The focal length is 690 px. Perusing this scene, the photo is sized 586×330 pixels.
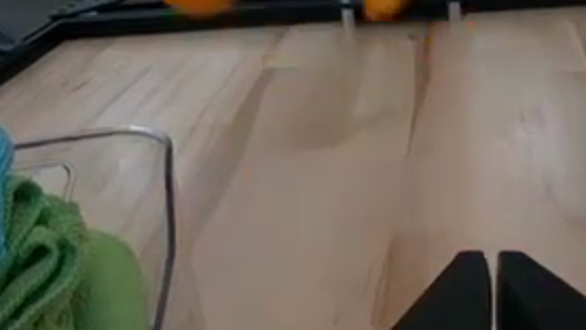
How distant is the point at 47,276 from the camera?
0.223 m

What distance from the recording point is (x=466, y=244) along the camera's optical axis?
0.348 meters

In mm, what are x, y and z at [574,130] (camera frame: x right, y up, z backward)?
(185, 23, -428)

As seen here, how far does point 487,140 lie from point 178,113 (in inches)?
9.64

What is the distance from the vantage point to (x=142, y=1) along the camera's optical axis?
2.619ft

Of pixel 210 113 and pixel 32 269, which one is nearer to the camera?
pixel 32 269

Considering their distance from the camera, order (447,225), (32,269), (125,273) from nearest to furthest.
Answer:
1. (32,269)
2. (125,273)
3. (447,225)

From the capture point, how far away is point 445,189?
1.299 feet

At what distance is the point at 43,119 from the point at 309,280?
1.072 ft

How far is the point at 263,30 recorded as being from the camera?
27.83 inches

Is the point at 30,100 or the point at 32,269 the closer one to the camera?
the point at 32,269

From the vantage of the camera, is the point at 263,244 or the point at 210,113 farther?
the point at 210,113

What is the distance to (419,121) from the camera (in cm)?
47.9

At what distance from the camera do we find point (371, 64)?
1.920 feet

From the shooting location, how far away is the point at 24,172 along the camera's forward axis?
1.670 feet

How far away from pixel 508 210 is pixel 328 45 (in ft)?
1.046

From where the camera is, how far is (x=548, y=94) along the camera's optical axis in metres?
0.481

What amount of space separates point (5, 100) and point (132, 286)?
1.408 feet

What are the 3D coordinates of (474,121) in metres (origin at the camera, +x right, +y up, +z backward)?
(0.126, 0.030, -0.465)

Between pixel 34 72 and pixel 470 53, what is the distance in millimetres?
402

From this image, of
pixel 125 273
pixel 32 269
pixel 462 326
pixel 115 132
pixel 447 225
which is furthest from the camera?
pixel 115 132

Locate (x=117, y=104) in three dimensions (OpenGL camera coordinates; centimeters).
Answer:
(-13.7, 4.8, -59.3)

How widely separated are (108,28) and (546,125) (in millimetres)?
492
